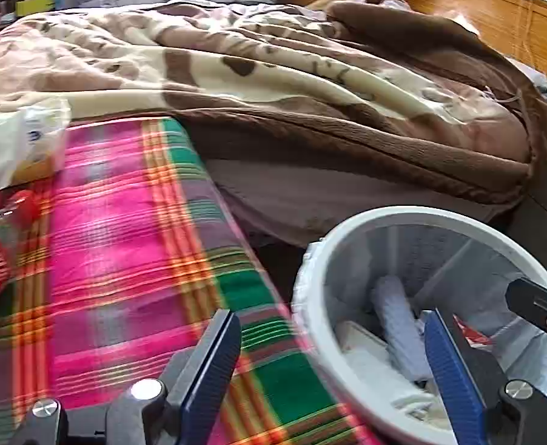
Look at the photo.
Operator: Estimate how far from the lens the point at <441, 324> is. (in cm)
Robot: 9.8 centimetres
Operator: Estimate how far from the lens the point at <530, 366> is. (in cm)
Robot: 26.6 centimetres
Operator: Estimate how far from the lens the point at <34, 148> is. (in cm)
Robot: 30.2 centimetres
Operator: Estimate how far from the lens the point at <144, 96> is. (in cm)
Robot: 56.6 centimetres
